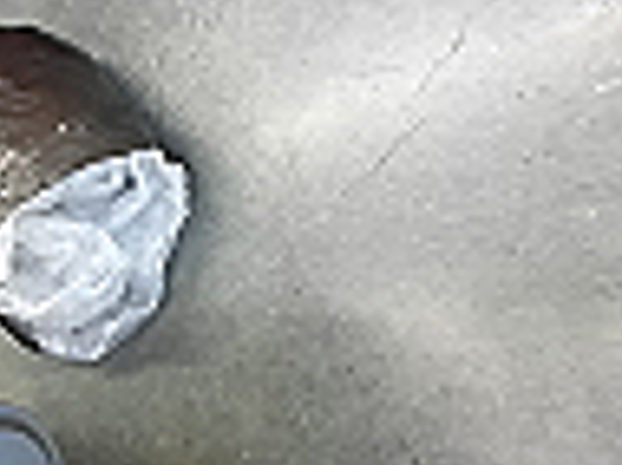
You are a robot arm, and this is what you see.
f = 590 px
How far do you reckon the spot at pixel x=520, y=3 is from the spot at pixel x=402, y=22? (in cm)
10.1 centimeters
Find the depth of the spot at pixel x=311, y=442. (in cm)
58.7 centimeters
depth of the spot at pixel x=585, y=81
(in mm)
506 millimeters
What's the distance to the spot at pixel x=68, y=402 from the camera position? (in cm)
73.8 centimeters
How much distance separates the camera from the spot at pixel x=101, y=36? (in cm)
74.1 centimeters
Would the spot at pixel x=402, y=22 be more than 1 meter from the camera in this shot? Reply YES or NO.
NO
